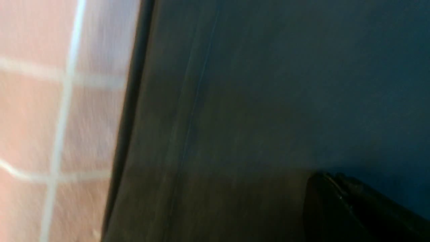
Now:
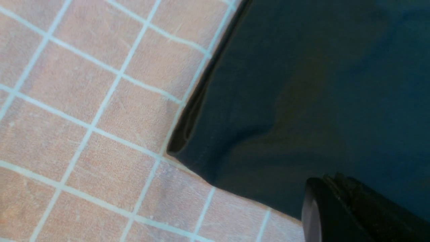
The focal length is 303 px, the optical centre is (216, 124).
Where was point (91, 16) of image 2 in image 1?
out of view
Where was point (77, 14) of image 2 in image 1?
out of view
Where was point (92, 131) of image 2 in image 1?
out of view
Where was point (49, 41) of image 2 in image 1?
out of view
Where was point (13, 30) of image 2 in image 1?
out of view
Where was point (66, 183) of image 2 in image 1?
out of view
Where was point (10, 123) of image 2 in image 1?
out of view
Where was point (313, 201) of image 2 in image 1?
on the gripper
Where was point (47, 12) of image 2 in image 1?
out of view
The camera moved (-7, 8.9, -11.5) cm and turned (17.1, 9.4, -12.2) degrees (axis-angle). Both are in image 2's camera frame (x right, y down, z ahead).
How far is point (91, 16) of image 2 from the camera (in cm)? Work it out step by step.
In image 1: out of view, so can't triangulate
Estimated depth ≈ 19.6 cm
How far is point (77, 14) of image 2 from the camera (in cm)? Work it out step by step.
In image 1: out of view, so can't triangulate
Estimated depth ≈ 19.4 cm
